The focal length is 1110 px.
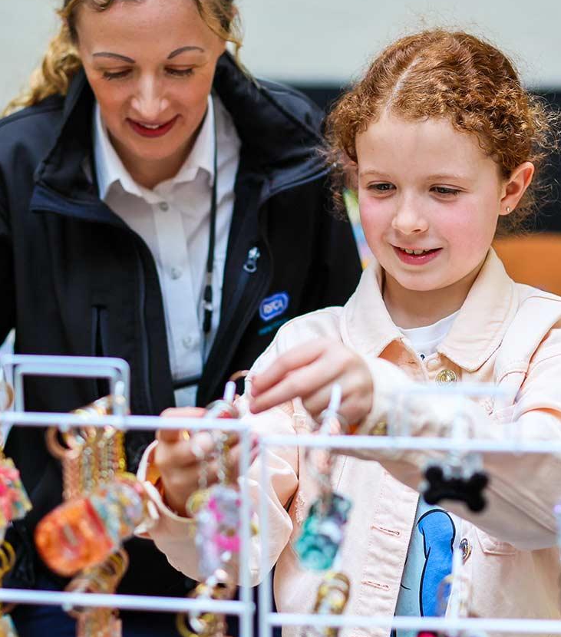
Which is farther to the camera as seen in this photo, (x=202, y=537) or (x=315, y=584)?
(x=315, y=584)

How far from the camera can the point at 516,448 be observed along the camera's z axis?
1.01m

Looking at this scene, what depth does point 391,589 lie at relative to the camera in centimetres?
129

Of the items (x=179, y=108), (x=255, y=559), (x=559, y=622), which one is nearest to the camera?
(x=559, y=622)

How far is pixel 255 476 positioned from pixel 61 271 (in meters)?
0.57

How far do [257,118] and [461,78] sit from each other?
499 millimetres

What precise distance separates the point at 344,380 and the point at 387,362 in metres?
0.07

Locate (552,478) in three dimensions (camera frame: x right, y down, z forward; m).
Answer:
(0.27, 0.16, 1.12)

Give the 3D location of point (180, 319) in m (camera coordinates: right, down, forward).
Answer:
(-0.15, 0.00, 1.73)

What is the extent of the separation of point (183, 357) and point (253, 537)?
531 millimetres

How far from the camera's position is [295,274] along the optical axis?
5.76 feet

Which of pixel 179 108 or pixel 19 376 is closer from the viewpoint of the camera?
pixel 19 376

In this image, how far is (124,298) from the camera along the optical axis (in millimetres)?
1667

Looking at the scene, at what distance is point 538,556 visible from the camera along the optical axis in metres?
1.30

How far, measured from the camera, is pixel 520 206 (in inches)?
61.7

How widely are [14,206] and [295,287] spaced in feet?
1.48

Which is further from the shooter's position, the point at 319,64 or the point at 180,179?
the point at 319,64

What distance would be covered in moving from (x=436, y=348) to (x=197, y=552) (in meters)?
0.38

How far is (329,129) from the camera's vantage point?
5.25 ft

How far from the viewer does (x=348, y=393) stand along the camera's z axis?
1.09 m

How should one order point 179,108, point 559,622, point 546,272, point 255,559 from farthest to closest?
point 546,272 > point 179,108 > point 255,559 > point 559,622

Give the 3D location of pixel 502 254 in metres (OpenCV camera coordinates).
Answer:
(0.83, -0.24, 4.20)

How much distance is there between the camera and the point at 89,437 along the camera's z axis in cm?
111
